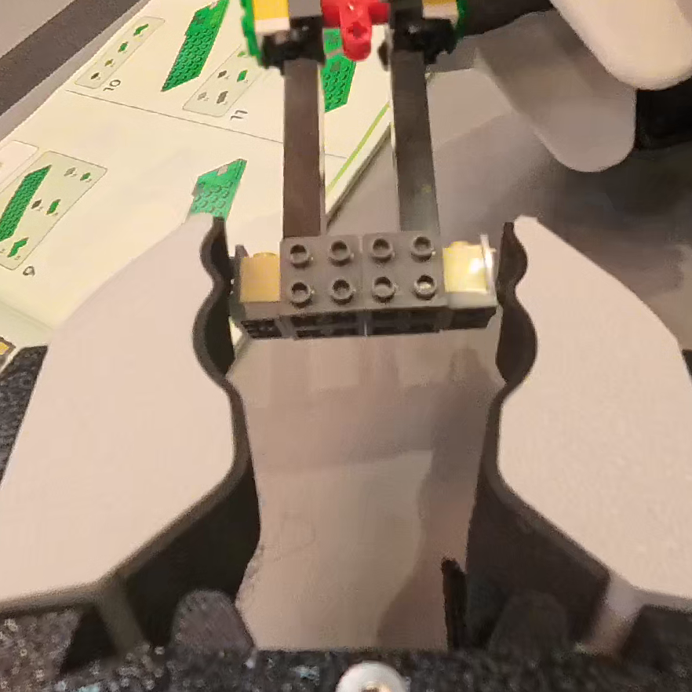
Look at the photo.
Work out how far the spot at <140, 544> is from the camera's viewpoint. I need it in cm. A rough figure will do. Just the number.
7
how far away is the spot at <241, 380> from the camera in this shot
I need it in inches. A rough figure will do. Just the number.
8
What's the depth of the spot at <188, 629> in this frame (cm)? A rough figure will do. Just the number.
6
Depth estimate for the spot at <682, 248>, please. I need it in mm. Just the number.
175
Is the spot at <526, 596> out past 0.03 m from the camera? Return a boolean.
true
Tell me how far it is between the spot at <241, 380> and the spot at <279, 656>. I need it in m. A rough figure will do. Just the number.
0.14
